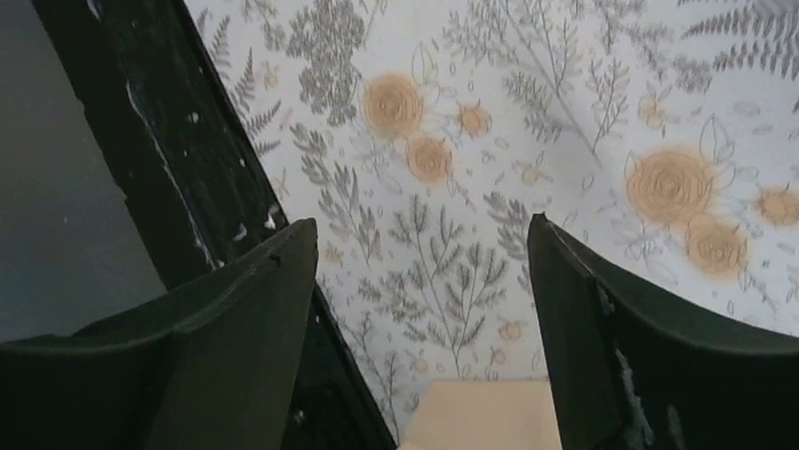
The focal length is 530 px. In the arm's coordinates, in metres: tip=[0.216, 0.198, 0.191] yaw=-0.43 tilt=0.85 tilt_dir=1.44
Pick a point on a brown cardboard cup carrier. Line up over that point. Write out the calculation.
Brown cardboard cup carrier: at (472, 430)
Spot straight below the gripper: (519, 175)
Error right in the image ~ -0.018 m
Error up in the image ~ -0.143 m
Image right, in the arm's axes = (cos(yaw), sin(yaw)) = (cos(-0.43), sin(-0.43)) = (0.909, -0.417)
Image up, in the arm's axes = (-sin(yaw), cos(yaw)) = (0.417, 0.909)
Move = error right * image right + error up * image up = -0.018 * (0.909, -0.417) + (-0.143) * (0.417, 0.909) = (-0.076, -0.122) m
New position = tip + move = (0.216, 0.198) + (-0.076, -0.122) = (0.140, 0.076) m
Length of the move = sqrt((-0.076)**2 + (-0.122)**2) = 0.144 m
Lined up already (within 0.02 m)? 0.144 >= 0.02, so no
